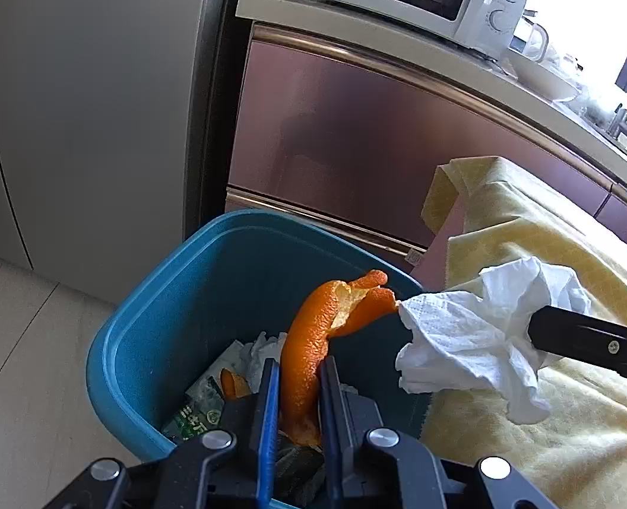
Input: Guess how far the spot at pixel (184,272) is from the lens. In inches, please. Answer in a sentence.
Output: Along the camera's viewing axis, the spot at pixel (184,272) is 9.6 inches out.
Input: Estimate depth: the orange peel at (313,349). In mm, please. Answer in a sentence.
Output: The orange peel at (313,349) appears at a camera distance of 121 millimeters.
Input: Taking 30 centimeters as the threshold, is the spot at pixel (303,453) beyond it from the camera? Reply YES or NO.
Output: NO
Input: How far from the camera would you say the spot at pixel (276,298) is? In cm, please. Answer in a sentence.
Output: Measured from the camera, the spot at pixel (276,298) is 31.8 centimeters away.
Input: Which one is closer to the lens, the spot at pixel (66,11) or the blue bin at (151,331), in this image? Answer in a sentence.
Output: Between the spot at pixel (66,11) and the blue bin at (151,331), the one closer to the camera is the blue bin at (151,331).
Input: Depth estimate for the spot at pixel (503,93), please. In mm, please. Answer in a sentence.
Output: In camera coordinates, the spot at pixel (503,93) has a depth of 493 millimeters.
